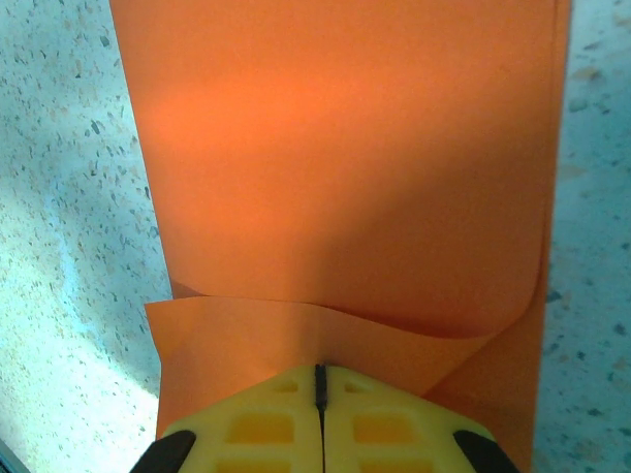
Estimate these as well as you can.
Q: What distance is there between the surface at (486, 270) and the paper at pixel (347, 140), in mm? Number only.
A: 33
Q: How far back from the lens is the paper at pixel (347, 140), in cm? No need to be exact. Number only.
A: 8
